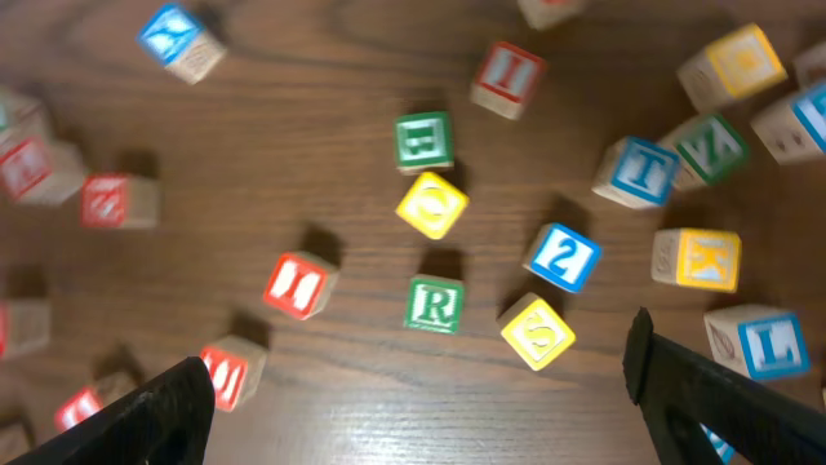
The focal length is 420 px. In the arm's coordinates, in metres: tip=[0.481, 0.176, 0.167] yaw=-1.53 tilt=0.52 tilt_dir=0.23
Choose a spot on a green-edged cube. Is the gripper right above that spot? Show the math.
Green-edged cube: at (436, 292)
Where the gripper would land: (436, 314)
Gap right in the image ≈ 0.000 m
Gap up in the image ≈ 0.012 m
Image right, in the arm's axes = (cos(yaw), sin(yaw)) = (cos(-1.53), sin(-1.53)) = (0.041, -0.999)
Image up, in the arm's axes = (-sin(yaw), cos(yaw)) = (0.999, 0.041)
Move = gap right × image right + gap up × image up = 0.000 × (0.041, -0.999) + 0.012 × (0.999, 0.041) = (0.012, 0.000) m
Goal = tip + move = (0.481, 0.176) + (0.012, 0.000) = (0.493, 0.176) m
Distance to move = √(0.012² + 0.000²) = 0.012 m
Lined up (within 0.02 m)? 0.012 < 0.02, so yes
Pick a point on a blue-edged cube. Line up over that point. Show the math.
Blue-edged cube: at (563, 256)
Where the gripper would land: (436, 314)
Gap right in the image ≈ 0.069 m
Gap up in the image ≈ 0.032 m
Image right, in the arm's axes = (cos(yaw), sin(yaw)) = (cos(-1.53), sin(-1.53)) = (0.041, -0.999)
Image up, in the arm's axes = (-sin(yaw), cos(yaw)) = (0.999, 0.041)
Move = gap right × image right + gap up × image up = 0.069 × (0.041, -0.999) + 0.032 × (0.999, 0.041) = (0.035, -0.068) m
Goal = tip + move = (0.481, 0.176) + (0.035, -0.068) = (0.516, 0.108) m
Distance to move = √(0.035² + (-0.068)²) = 0.076 m
Lined up before the move (within 0.02 m)? 0.076 ≥ 0.02, so no
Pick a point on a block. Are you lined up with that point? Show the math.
Block: at (434, 202)
Where the gripper would land: (436, 314)
Gap right in the image ≈ -0.001 m
Gap up in the image ≈ 0.062 m
Image right, in the arm's axes = (cos(yaw), sin(yaw)) = (cos(-1.53), sin(-1.53)) = (0.041, -0.999)
Image up, in the arm's axes = (-sin(yaw), cos(yaw)) = (0.999, 0.041)
Move = gap right × image right + gap up × image up = -0.001 × (0.041, -0.999) + 0.062 × (0.999, 0.041) = (0.062, 0.004) m
Goal = tip + move = (0.481, 0.176) + (0.062, 0.004) = (0.543, 0.180) m
Distance to move = √(0.062² + 0.004²) = 0.062 m
Lined up (within 0.02 m)? 0.062 ≥ 0.02, so no
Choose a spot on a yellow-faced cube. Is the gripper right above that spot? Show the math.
Yellow-faced cube: at (537, 333)
Where the gripper would land: (436, 314)
Gap right in the image ≈ 0.056 m
Gap up in the image ≈ -0.010 m
Image right, in the arm's axes = (cos(yaw), sin(yaw)) = (cos(-1.53), sin(-1.53)) = (0.041, -0.999)
Image up, in the arm's axes = (-sin(yaw), cos(yaw)) = (0.999, 0.041)
Move = gap right × image right + gap up × image up = 0.056 × (0.041, -0.999) + (-0.010) × (0.999, 0.041) = (-0.008, -0.056) m
Goal = tip + move = (0.481, 0.176) + (-0.008, -0.056) = (0.473, 0.120) m
Distance to move = √((-0.008)² + (-0.056)²) = 0.057 m
Lined up (within 0.02 m)? 0.057 ≥ 0.02, so no
